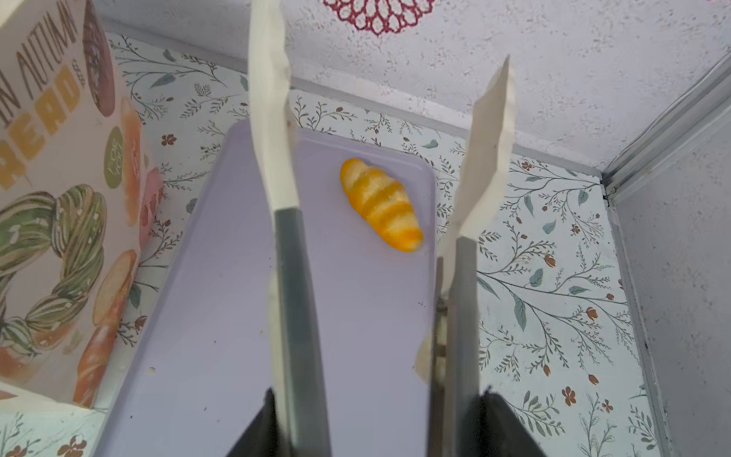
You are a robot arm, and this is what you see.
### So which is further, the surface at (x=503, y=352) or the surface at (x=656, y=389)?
The surface at (x=656, y=389).

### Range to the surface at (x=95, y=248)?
Approx. 26.4cm.

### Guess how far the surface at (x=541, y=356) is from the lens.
Approx. 40.7cm.

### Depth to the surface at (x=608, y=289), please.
Approx. 46.3cm.

